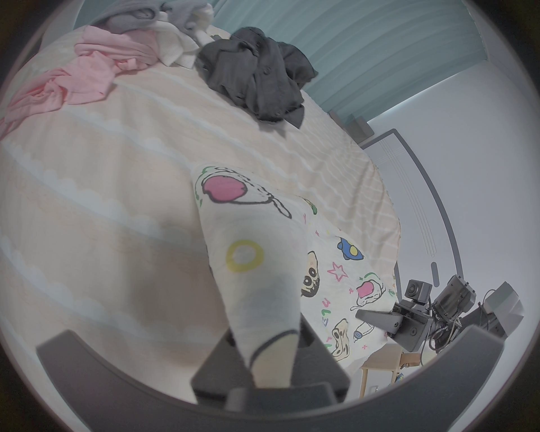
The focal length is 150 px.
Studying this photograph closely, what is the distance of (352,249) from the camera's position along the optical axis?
169 mm

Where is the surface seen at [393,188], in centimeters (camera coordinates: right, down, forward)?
(97.0, -22.0, 91.7)

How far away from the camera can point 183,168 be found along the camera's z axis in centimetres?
13.3

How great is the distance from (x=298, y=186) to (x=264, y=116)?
5.65 inches

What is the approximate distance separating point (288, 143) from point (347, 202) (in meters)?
0.26

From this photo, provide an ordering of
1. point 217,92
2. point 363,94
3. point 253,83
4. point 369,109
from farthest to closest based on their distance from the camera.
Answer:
point 369,109 > point 363,94 > point 217,92 > point 253,83

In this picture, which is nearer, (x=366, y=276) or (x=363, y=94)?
(x=366, y=276)

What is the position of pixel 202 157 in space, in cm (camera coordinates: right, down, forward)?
(-7.8, -6.8, 15.3)

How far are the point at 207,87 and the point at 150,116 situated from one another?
0.15 m

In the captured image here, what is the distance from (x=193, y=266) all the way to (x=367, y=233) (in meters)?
0.54

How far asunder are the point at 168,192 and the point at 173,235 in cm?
4.1

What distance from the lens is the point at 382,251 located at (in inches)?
20.40

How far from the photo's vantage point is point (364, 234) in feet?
1.42

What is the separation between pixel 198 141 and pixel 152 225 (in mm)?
113

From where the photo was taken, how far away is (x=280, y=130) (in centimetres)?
30.2

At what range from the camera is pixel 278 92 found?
204mm

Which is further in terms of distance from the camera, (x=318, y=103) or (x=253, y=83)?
(x=318, y=103)

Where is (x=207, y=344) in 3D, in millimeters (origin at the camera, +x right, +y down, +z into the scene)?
(-52, 108, 91)

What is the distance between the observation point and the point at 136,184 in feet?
0.32

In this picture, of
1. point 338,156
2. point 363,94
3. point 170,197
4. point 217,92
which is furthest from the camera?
point 363,94

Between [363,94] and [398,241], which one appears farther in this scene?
[363,94]

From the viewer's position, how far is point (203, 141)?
16.0 cm

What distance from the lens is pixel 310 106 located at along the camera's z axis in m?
0.68
